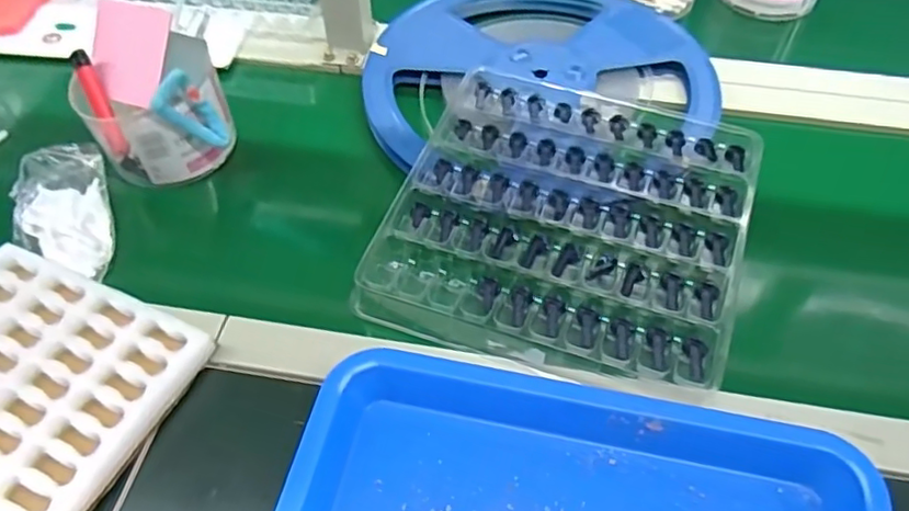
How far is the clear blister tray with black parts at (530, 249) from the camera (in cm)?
49.3
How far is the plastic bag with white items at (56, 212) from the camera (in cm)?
50.1
